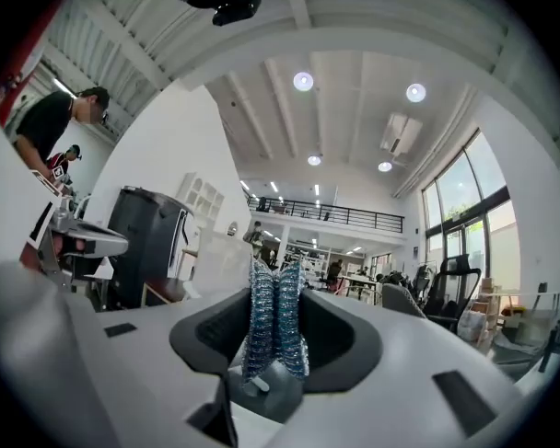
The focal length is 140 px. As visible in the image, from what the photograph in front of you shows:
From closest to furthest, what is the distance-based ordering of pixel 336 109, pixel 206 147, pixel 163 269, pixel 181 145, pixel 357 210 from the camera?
1. pixel 163 269
2. pixel 181 145
3. pixel 206 147
4. pixel 336 109
5. pixel 357 210

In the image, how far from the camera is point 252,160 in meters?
6.447

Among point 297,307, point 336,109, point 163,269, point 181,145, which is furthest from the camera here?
point 336,109

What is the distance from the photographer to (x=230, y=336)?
0.220 ft

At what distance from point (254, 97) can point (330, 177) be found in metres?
4.050

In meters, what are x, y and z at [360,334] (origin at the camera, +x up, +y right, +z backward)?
(-0.046, 0.034, -0.044)

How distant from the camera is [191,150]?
2093 millimetres

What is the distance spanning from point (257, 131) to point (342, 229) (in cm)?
494.5

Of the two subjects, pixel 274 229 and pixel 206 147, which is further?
pixel 274 229

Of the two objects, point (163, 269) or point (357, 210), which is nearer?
point (163, 269)

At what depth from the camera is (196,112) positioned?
194.2cm

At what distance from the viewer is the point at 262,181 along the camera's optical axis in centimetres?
636.1

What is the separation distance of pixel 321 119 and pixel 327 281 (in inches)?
206.81

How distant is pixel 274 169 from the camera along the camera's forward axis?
6.054 m

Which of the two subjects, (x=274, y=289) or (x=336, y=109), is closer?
(x=274, y=289)

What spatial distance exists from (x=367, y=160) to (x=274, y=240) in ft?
16.560

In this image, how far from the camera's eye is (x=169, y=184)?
6.058 ft

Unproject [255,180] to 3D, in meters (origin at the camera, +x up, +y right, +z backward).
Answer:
(2.068, -1.164, -6.422)

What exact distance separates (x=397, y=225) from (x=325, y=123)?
4.495 m

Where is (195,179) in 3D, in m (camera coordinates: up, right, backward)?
(0.803, -1.528, -2.240)

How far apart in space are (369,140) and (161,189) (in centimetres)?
569.3

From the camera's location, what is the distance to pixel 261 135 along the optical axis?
4.978 m

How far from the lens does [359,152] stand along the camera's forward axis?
172.11 inches
